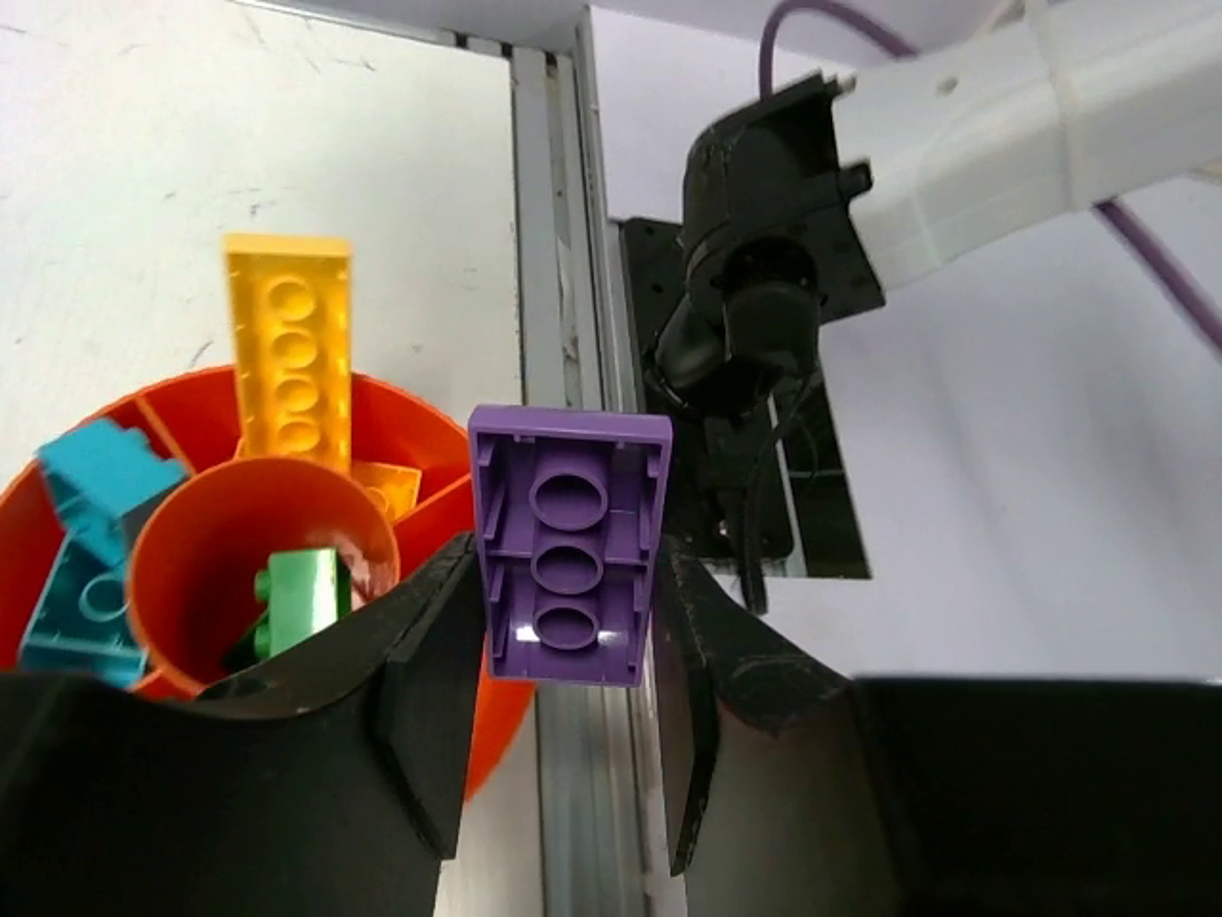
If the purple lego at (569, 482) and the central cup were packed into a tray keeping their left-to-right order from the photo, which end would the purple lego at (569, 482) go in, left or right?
Right.

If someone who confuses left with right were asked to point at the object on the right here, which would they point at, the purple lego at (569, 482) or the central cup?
The central cup.

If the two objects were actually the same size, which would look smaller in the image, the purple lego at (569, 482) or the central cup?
The central cup.

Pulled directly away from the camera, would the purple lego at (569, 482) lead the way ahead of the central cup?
No.

